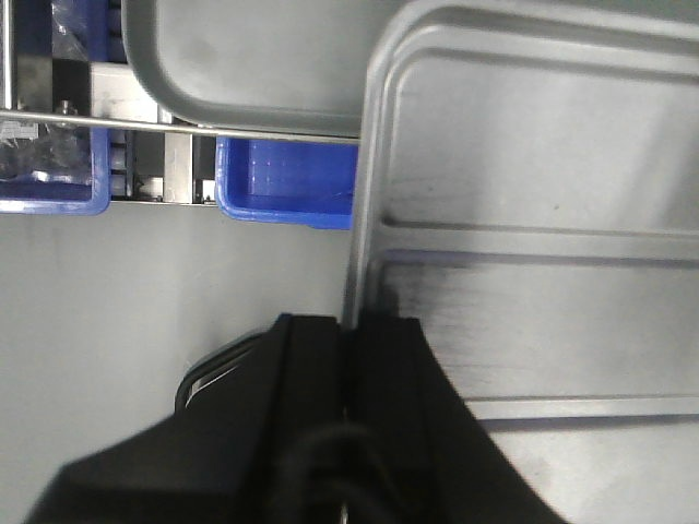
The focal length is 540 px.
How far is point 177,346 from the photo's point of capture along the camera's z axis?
956mm

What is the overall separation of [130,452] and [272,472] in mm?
20

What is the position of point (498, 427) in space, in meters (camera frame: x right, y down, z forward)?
(0.046, 0.054, 0.153)

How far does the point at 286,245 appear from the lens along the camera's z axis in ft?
3.337

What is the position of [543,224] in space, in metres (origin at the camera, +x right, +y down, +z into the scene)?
(0.053, -0.004, 0.138)

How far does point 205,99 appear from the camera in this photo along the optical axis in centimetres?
24.3

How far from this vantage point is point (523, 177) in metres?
0.135

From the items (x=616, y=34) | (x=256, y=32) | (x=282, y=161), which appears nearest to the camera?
(x=616, y=34)

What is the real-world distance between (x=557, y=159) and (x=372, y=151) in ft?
0.157

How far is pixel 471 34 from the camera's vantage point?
4.83 inches

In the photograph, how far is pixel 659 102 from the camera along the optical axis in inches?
5.39

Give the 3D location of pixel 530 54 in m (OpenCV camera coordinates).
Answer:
(0.045, -0.043, 0.127)

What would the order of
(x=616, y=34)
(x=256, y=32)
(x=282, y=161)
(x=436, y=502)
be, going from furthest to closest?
(x=282, y=161) > (x=256, y=32) > (x=616, y=34) > (x=436, y=502)

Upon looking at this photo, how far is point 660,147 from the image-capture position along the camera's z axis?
140mm

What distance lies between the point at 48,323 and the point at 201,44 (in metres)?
0.808

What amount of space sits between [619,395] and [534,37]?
10.7 cm

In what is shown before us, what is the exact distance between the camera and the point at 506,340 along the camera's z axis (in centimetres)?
14.5

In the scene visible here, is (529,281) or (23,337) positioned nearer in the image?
(529,281)

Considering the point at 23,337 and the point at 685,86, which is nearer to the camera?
the point at 685,86

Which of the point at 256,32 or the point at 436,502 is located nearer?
the point at 436,502

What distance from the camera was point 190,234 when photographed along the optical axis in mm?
965

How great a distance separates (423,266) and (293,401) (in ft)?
0.188
